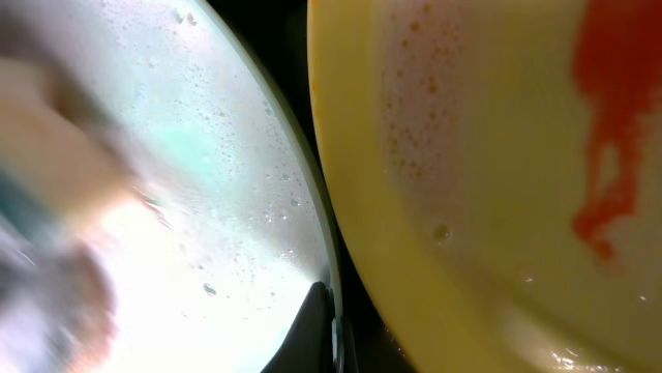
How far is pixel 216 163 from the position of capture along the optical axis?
0.095 metres

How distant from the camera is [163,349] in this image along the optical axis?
127 millimetres

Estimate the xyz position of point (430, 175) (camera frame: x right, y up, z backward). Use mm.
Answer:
(22, 2, -72)

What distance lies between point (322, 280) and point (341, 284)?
1.0cm

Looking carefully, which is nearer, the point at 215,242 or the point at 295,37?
the point at 295,37

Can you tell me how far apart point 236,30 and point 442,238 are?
71 mm

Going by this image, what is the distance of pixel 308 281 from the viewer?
0.311 feet

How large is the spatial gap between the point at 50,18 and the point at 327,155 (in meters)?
0.099

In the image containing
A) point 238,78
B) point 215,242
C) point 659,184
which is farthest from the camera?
point 215,242

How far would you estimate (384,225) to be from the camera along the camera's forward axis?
0.076m

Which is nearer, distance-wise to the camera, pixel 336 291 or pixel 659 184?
pixel 659 184

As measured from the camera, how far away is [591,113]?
0.063 m

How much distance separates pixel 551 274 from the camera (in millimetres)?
72

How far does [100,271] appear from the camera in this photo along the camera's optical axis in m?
0.125

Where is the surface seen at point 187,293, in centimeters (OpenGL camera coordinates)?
(-4.8, -3.7, -11.5)

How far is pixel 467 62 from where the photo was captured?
0.064m

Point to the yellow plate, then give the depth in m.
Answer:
[465, 155], 0.070 m

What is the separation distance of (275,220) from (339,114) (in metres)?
0.037
